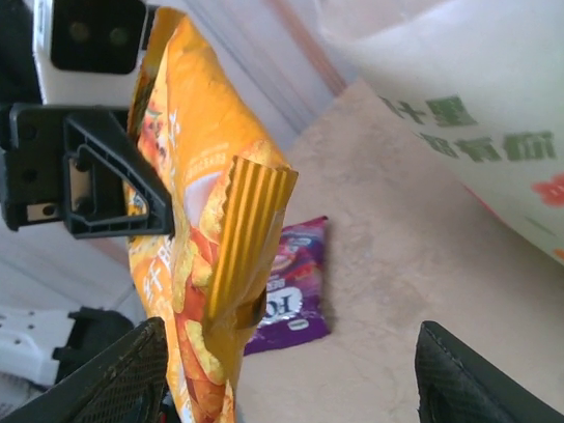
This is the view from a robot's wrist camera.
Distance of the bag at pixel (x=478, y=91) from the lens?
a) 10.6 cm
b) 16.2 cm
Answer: b
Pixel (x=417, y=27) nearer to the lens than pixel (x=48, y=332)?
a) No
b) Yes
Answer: b
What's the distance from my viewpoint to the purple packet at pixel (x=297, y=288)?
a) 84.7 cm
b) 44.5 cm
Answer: b
